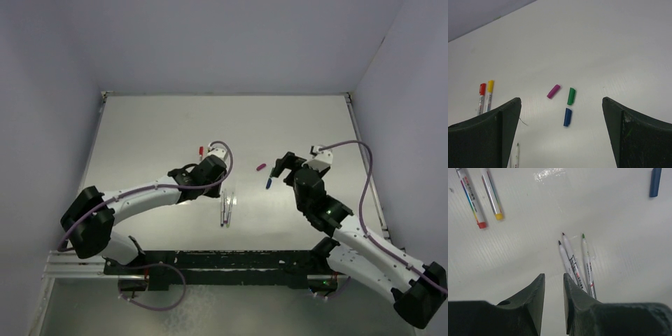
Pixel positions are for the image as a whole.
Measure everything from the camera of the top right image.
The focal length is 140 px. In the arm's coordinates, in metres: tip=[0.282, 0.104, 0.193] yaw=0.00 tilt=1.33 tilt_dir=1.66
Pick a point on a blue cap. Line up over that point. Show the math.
Blue cap: at (567, 117)
Where the gripper would land: (589, 123)
Gap right in the picture ≈ -0.048 m
Gap up in the picture ≈ 0.016 m
Picture right, in the arm's axes = (cos(yaw), sin(yaw)) = (cos(0.00), sin(0.00)) = (1.000, 0.000)
Picture up, in the arm's axes = (-sin(yaw), cos(yaw)) = (0.000, 1.000)
Move = gap right * picture right + gap up * picture up = -0.048 * (1.000, 0.000) + 0.016 * (0.000, 1.000) = (-0.048, 0.016) m
Target = tip + move = (0.282, 0.104) + (-0.048, 0.016) = (0.234, 0.120) m
Distance to move = sqrt((-0.048)^2 + 0.016^2) = 0.051 m
Lined up to begin with (within 0.02 m)? 0.051 >= 0.02, so no
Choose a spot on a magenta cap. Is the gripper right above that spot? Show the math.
Magenta cap: at (553, 91)
Where the gripper would land: (589, 123)
Gap right in the picture ≈ -0.083 m
Gap up in the picture ≈ 0.084 m
Picture right, in the arm's axes = (cos(yaw), sin(yaw)) = (cos(0.00), sin(0.00)) = (1.000, 0.000)
Picture up, in the arm's axes = (-sin(yaw), cos(yaw)) = (0.000, 1.000)
Move = gap right * picture right + gap up * picture up = -0.083 * (1.000, 0.000) + 0.084 * (0.000, 1.000) = (-0.083, 0.084) m
Target = tip + move = (0.282, 0.104) + (-0.083, 0.084) = (0.199, 0.188) m
Distance to move = sqrt((-0.083)^2 + 0.084^2) = 0.118 m
Lined up (within 0.02 m)? 0.118 >= 0.02, so no
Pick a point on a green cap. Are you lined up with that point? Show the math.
Green cap: at (571, 96)
Where the gripper would land: (589, 123)
Gap right in the picture ≈ -0.037 m
Gap up in the picture ≈ 0.065 m
Picture right, in the arm's axes = (cos(yaw), sin(yaw)) = (cos(0.00), sin(0.00)) = (1.000, 0.000)
Picture up, in the arm's axes = (-sin(yaw), cos(yaw)) = (0.000, 1.000)
Move = gap right * picture right + gap up * picture up = -0.037 * (1.000, 0.000) + 0.065 * (0.000, 1.000) = (-0.037, 0.065) m
Target = tip + move = (0.282, 0.104) + (-0.037, 0.065) = (0.245, 0.169) m
Distance to move = sqrt((-0.037)^2 + 0.065^2) = 0.075 m
Lined up (within 0.02 m)? 0.075 >= 0.02, so no
